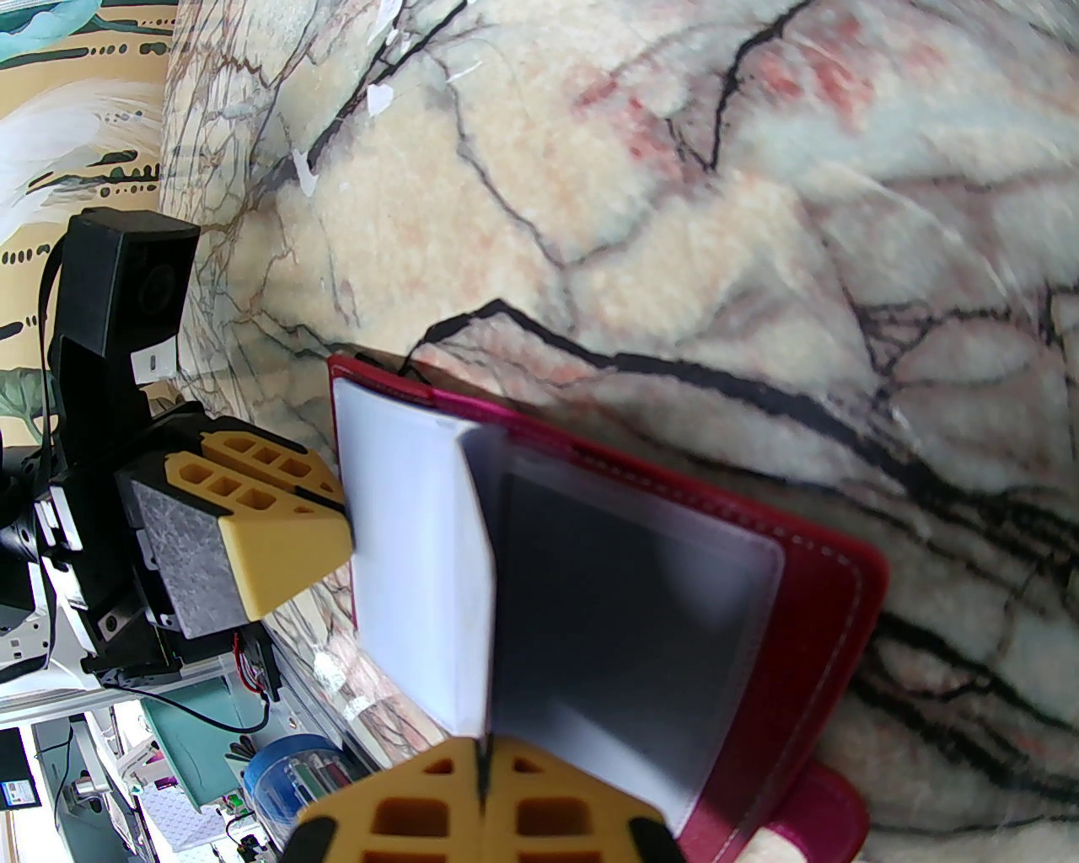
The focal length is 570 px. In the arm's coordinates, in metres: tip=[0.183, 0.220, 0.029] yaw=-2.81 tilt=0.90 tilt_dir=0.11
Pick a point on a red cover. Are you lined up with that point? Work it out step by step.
Red cover: pixel (829, 597)
Spot straight below the gripper: (578, 668)
Offset right in the picture: about 0.042 m
Offset up in the picture: about 0.033 m
Picture right, in the arm's axes = (cos(yaw), sin(yaw)) = (cos(-2.81), sin(-2.81)) = (-0.946, -0.326)
Picture up, in the arm's axes = (-sin(yaw), cos(yaw)) = (0.326, -0.946)
Move = offset right * picture right + offset up * picture up = 0.042 * (-0.946, -0.326) + 0.033 * (0.326, -0.946) = (-0.029, -0.045) m
Target = tip + move = (0.183, 0.220) + (-0.029, -0.045) = (0.154, 0.175) m
Length of the move = sqrt((-0.029)^2 + (-0.045)^2) = 0.054 m
Lined up (within 0.02 m)? 0.054 >= 0.02, so no
